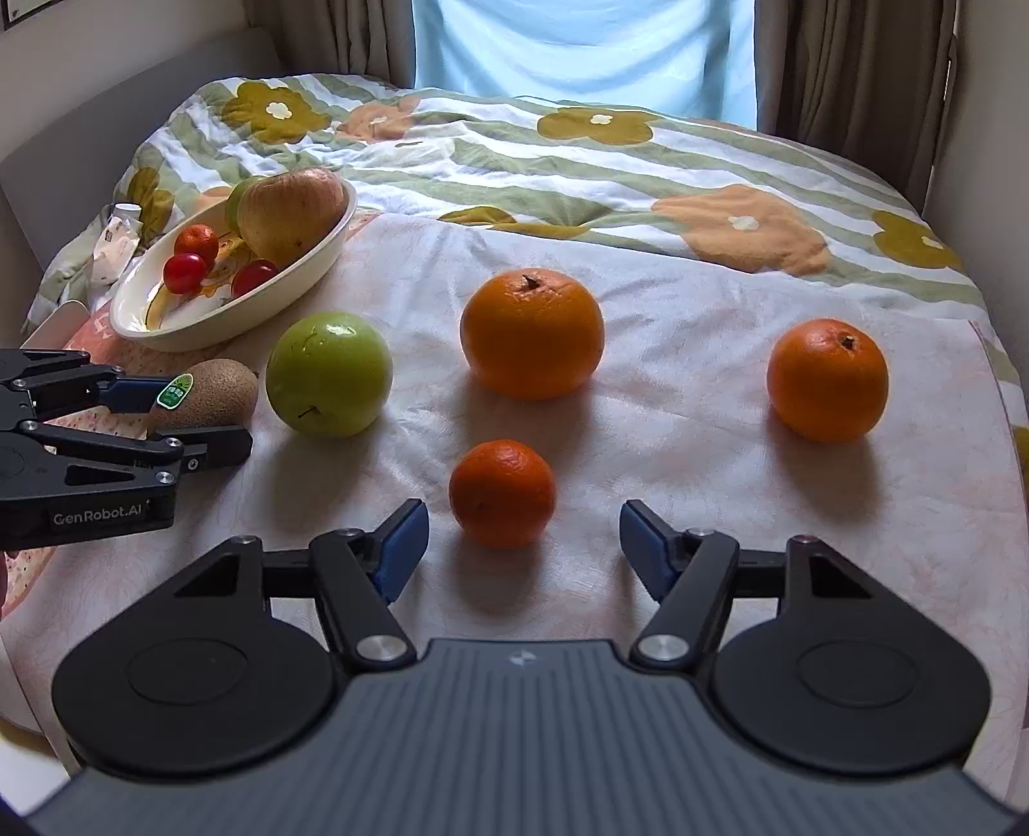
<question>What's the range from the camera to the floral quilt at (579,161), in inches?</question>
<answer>32 in.</answer>
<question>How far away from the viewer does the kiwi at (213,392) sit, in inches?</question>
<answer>7 in.</answer>
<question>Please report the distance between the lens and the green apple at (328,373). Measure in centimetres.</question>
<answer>17 cm.</answer>
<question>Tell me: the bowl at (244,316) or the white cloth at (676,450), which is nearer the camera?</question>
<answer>The white cloth.</answer>
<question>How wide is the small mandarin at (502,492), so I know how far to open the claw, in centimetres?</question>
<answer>4 cm.</answer>
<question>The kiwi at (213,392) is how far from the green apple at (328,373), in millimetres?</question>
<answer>65 mm.</answer>
